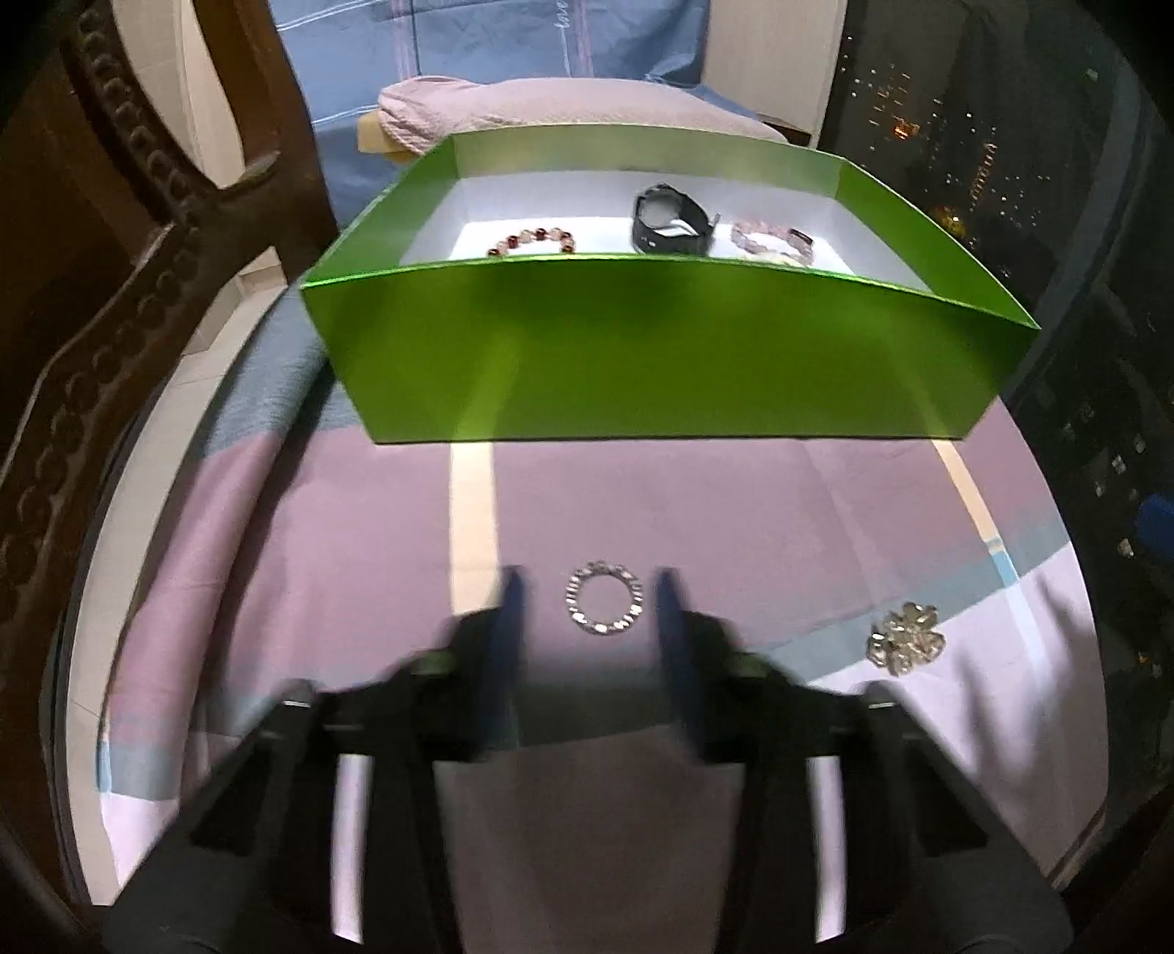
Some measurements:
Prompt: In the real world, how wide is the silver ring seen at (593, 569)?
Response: 22 mm.

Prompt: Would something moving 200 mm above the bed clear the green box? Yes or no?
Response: Yes.

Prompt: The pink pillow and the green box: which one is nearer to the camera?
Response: The green box.

